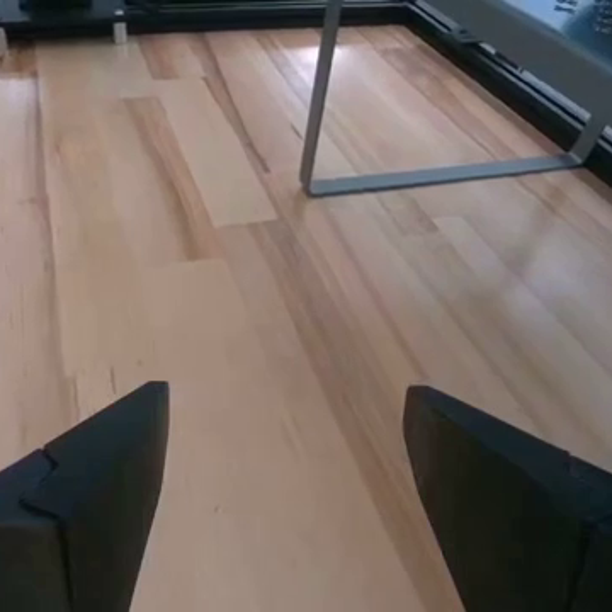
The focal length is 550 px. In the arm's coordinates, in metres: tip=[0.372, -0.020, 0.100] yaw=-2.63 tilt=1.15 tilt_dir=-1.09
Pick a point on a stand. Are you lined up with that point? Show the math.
Stand: pixel (437, 175)
Spot straight below the gripper: (258, 600)
Gap right in the picture ≈ 0.131 m
Gap up in the picture ≈ 0.275 m
Picture right, in the arm's axes = (cos(yaw), sin(yaw)) = (cos(-2.63), sin(-2.63)) = (-0.872, -0.490)
Picture up, in the arm's axes = (-sin(yaw), cos(yaw)) = (0.490, -0.872)
Move = gap right × picture right + gap up × picture up = 0.131 × (-0.872, -0.490) + 0.275 × (0.490, -0.872) = (0.021, -0.304) m
New position = tip + move = (0.372, -0.020) + (0.021, -0.304) = (0.393, -0.324) m
Length of the move = √(0.021² + (-0.304)²) = 0.305 m
Lined up (within 0.02 m)? 0.305 ≥ 0.02, so no
